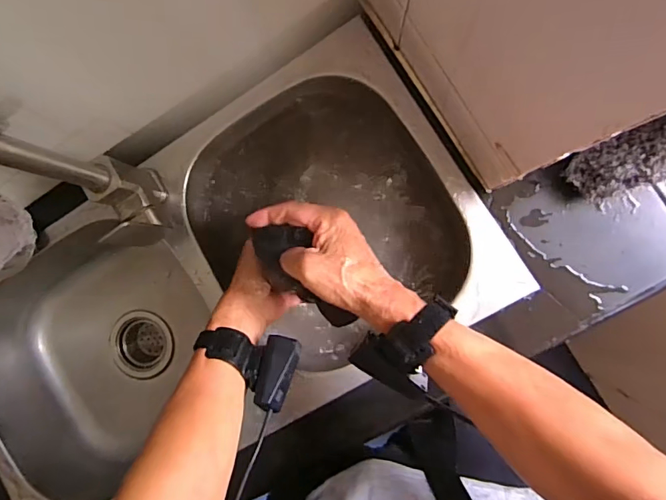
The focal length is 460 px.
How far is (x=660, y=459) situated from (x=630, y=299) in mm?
271

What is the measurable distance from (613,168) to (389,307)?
287 mm

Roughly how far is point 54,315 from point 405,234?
1.942 feet

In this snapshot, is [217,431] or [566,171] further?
[566,171]

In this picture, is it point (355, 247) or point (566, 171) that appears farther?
point (566, 171)

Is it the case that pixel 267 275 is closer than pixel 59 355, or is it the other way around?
pixel 267 275

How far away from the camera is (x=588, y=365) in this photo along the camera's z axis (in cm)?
113.8

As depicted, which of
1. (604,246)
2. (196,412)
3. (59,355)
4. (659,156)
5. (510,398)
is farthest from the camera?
(59,355)

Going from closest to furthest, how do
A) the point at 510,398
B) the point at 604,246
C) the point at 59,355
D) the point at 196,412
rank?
the point at 510,398
the point at 196,412
the point at 604,246
the point at 59,355

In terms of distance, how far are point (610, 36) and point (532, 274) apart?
0.24m

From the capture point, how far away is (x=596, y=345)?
1062 mm

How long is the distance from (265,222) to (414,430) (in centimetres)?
36.5

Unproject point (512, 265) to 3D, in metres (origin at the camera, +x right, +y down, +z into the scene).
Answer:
(0.199, 0.018, 0.555)

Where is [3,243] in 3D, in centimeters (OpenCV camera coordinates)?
(-29.2, -0.6, 37.3)

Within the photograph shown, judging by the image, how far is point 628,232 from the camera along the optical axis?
55.4 centimetres

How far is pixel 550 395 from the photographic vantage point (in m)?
0.34

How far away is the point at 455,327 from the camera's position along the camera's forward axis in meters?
0.38

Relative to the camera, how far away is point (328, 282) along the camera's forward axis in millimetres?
394

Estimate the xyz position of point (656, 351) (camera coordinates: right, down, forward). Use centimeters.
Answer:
(51.4, 16.3, 81.8)

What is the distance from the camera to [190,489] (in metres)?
0.35

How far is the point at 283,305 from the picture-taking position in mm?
537

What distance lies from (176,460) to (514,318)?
38.7 centimetres

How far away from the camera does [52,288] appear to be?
28.94 inches
